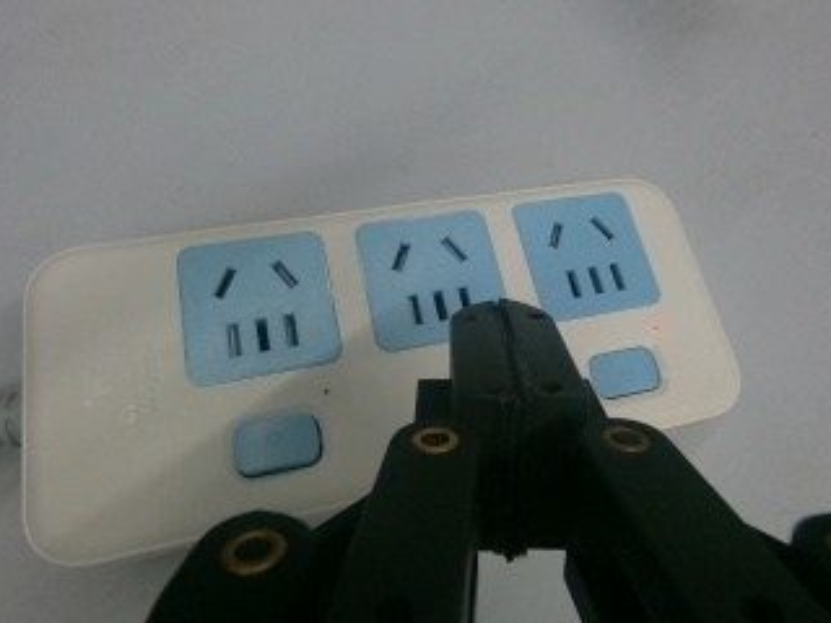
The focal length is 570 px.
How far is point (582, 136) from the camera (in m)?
0.20
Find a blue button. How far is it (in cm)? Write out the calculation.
Position in the image: (276, 439)
Opposite edges: (235, 451), (319, 434)
Span in the image = sqrt((319 - 235)**2 + (451 - 434)**2) = 86 px
Real span ~ 1.8 cm
Distance from the camera = focal length * real span / span in the image = 570 * 1.8 / 86 = 11.9 cm
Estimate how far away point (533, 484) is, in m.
0.08
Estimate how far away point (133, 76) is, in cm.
18.3
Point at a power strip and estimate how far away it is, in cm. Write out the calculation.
Position in the image: (232, 346)
Opposite edges: (23, 418), (701, 287)
Span in the image = sqrt((701 - 23)**2 + (418 - 287)**2) = 691 px
Real span ~ 16.4 cm
Distance from the camera = focal length * real span / span in the image = 570 * 16.4 / 691 = 13.5 cm
